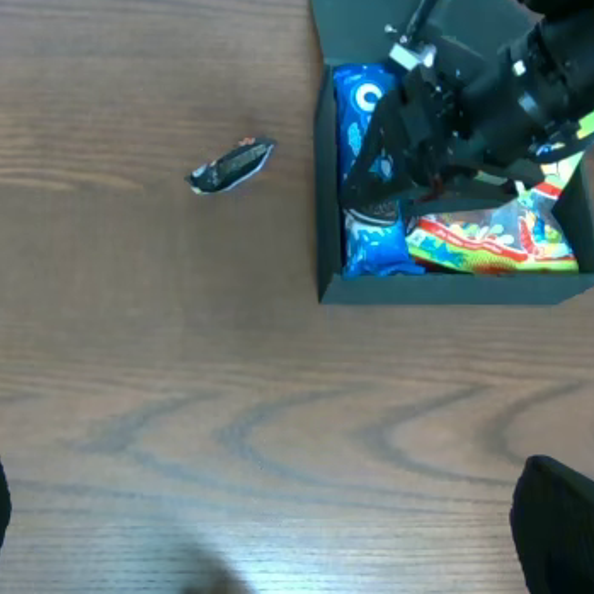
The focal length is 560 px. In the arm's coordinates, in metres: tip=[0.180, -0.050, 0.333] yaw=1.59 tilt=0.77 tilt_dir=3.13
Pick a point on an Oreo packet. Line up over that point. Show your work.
Oreo packet: pixel (378, 256)
Going straight down, the gripper lands at: (235, 473)
Error right in the picture ≈ 0.095 m
Error up in the picture ≈ 0.146 m
Picture right, in the arm's axes = (cos(yaw), sin(yaw)) = (cos(1.59), sin(1.59)) = (-0.019, 1.000)
Picture up, in the arm's axes = (-sin(yaw), cos(yaw)) = (-1.000, -0.019)
Move = error right × picture right + error up × picture up = 0.095 × (-0.019, 1.000) + 0.146 × (-1.000, -0.019) = (-0.148, 0.092) m
New position = tip + move = (0.180, -0.050) + (-0.148, 0.092) = (0.032, 0.042) m
Distance to move = √((-0.148)² + 0.092²) = 0.174 m
Lined up before moving (within 0.02 m)? 0.174 ≥ 0.02, so no
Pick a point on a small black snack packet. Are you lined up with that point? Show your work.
Small black snack packet: pixel (220, 176)
Going straight down, the gripper lands at: (235, 473)
Error right in the picture ≈ -0.019 m
Error up in the picture ≈ 0.243 m
Picture right, in the arm's axes = (cos(yaw), sin(yaw)) = (cos(1.59), sin(1.59)) = (-0.019, 1.000)
Picture up, in the arm's axes = (-sin(yaw), cos(yaw)) = (-1.000, -0.019)
Move = error right × picture right + error up × picture up = -0.019 × (-0.019, 1.000) + 0.243 × (-1.000, -0.019) = (-0.243, -0.024) m
New position = tip + move = (0.180, -0.050) + (-0.243, -0.024) = (-0.063, -0.074) m
Distance to move = √((-0.243)² + (-0.024)²) = 0.244 m
Lined up (within 0.02 m)? 0.244 ≥ 0.02, so no
